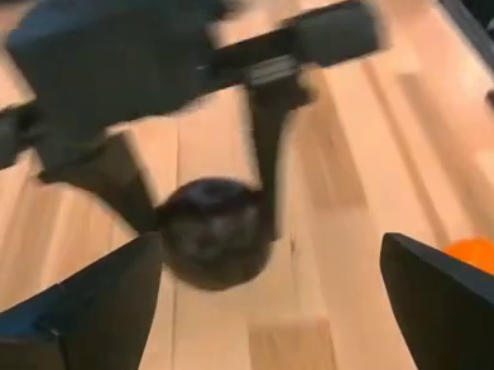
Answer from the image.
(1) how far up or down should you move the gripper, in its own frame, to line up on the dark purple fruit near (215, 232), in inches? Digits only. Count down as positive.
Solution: 1.2
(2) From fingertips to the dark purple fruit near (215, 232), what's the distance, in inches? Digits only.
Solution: 3.2
